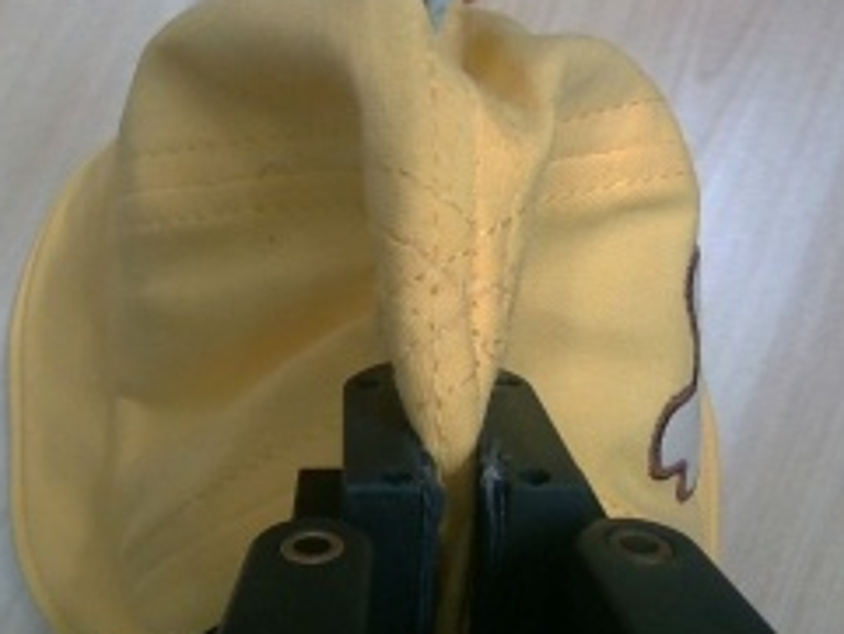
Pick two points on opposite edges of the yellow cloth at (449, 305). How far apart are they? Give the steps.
Real span ~ 16.7 cm
Opposite edges: (11, 337), (693, 288)
Apparent span = sqrt((693 - 11)**2 + (337 - 288)**2) = 684 px
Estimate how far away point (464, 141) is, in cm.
9.3
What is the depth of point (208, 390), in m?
0.16
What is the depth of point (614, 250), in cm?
14.4
